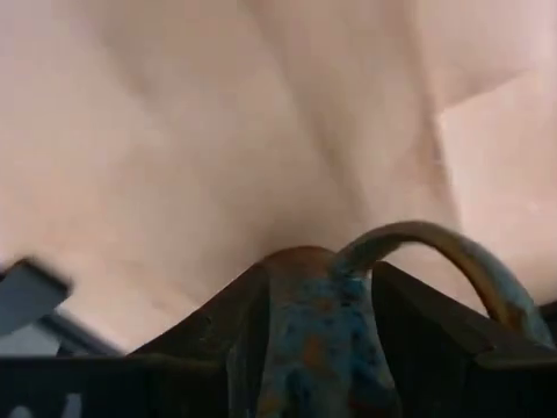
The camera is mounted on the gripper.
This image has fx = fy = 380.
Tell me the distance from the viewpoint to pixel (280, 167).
14.2 cm
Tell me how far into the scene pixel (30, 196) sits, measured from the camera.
14.0 cm
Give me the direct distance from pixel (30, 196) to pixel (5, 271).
4.2 cm
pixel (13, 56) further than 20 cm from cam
no
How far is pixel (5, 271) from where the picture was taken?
15.9 cm
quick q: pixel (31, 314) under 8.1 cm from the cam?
no
